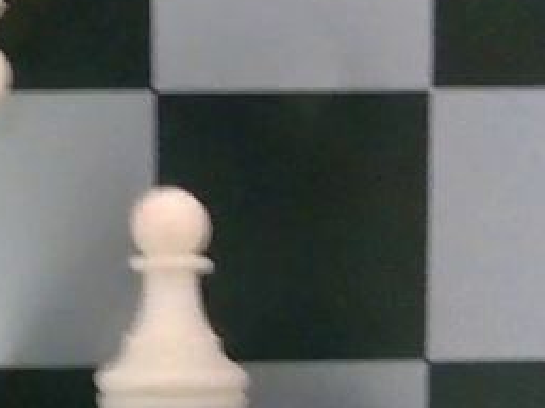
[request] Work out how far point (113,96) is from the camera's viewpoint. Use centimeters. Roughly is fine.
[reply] 9 centimeters
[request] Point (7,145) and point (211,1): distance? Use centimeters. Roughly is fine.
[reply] 3 centimeters
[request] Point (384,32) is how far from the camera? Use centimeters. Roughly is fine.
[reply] 10 centimeters
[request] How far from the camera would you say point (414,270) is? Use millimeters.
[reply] 99 millimeters
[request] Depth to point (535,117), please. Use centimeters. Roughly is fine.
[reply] 10 centimeters
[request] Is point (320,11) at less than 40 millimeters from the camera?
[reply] no
